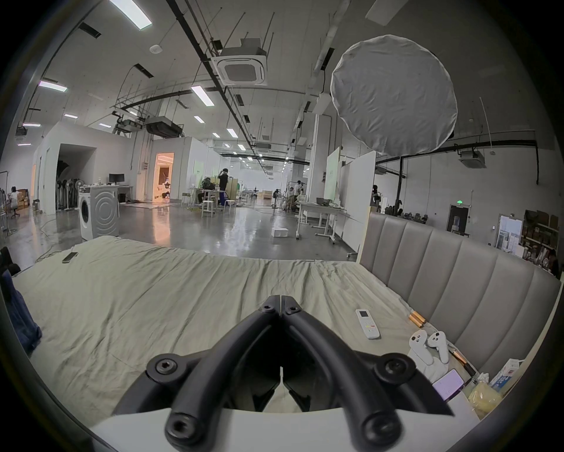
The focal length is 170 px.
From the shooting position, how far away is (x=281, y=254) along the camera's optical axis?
243.1 cm

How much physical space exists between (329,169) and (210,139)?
6085 mm

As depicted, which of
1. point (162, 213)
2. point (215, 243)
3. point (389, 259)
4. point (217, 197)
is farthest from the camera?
point (217, 197)

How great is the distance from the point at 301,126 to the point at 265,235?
5534mm

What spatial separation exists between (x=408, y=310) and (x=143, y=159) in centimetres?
866.1

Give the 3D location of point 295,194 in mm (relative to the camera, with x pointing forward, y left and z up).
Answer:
(7012, -572, 1330)

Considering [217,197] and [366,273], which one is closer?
[366,273]

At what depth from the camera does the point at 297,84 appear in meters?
4.397

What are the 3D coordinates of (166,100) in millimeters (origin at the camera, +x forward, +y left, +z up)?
(4360, 4703, 5084)

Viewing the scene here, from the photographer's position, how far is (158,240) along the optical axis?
89.59 inches

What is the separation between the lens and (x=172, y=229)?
9.861 ft

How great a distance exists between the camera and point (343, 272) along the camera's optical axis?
0.880 metres

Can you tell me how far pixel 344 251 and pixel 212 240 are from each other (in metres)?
2.339

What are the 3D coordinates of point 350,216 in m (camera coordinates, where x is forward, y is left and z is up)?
(3.123, -1.352, 0.199)

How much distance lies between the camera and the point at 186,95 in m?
4.433

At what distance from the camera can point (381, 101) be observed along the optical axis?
2.339ft

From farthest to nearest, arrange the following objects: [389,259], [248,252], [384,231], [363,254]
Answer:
[248,252]
[363,254]
[384,231]
[389,259]

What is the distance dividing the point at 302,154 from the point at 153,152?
689.6cm

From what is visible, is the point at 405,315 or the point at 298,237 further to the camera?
the point at 298,237

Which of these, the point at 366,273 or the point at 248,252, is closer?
the point at 366,273

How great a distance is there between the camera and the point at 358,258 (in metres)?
1.043

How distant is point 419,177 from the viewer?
20.743 ft

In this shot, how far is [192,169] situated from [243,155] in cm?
233.6
